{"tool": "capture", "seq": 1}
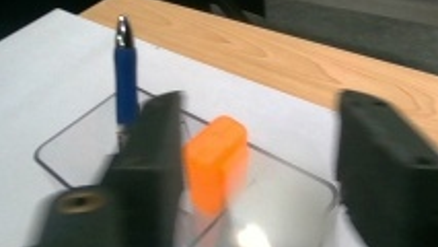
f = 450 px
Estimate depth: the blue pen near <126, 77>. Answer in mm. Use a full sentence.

In this image, the depth of the blue pen near <126, 77> is roughly 219 millimetres.

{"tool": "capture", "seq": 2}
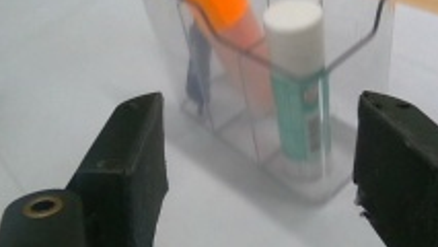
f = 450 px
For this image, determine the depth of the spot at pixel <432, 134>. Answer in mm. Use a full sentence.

From where the picture was taken, the spot at pixel <432, 134> is about 81 millimetres away.

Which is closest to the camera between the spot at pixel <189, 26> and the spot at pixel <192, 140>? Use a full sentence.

The spot at pixel <189, 26> and the spot at pixel <192, 140> differ in depth, and the closer of them is the spot at pixel <189, 26>.

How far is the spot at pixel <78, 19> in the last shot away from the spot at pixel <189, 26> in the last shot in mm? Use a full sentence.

A string stretched from the spot at pixel <78, 19> in the last shot to the spot at pixel <189, 26> in the last shot would measure 247 millimetres.

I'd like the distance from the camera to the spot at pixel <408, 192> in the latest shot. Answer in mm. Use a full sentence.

The spot at pixel <408, 192> in the latest shot sits 81 millimetres from the camera.

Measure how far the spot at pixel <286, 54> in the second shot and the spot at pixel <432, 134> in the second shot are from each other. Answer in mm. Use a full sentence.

Taking depth into account, the spot at pixel <286, 54> in the second shot and the spot at pixel <432, 134> in the second shot are 150 millimetres apart.

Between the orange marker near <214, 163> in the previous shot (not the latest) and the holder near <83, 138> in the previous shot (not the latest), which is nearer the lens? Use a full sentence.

Of the holder near <83, 138> in the previous shot (not the latest) and the orange marker near <214, 163> in the previous shot (not the latest), the shallower in depth is the orange marker.

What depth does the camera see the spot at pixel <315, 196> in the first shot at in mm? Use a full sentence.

From the lens, the spot at pixel <315, 196> in the first shot is about 166 millimetres away.

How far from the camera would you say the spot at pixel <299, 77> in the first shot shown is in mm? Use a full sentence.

The range from the camera to the spot at pixel <299, 77> in the first shot shown is 409 millimetres.

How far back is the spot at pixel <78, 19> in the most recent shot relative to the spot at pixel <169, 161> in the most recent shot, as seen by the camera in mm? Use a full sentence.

From the viewpoint, the spot at pixel <78, 19> in the most recent shot is farther than the spot at pixel <169, 161> in the most recent shot by approximately 154 millimetres.

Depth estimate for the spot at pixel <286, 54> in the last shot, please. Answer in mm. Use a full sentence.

The z-distance from the camera to the spot at pixel <286, 54> in the last shot is 227 millimetres.

